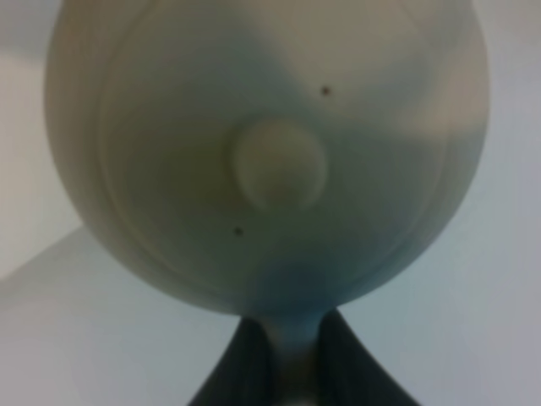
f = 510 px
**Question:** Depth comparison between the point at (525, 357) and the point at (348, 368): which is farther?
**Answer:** point at (525, 357)

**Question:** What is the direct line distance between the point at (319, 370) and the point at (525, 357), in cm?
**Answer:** 17.9

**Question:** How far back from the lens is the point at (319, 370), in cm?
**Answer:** 10.6

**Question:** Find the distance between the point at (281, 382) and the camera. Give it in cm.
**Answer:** 10.8

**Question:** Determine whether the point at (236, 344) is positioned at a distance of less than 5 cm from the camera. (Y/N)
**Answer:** N

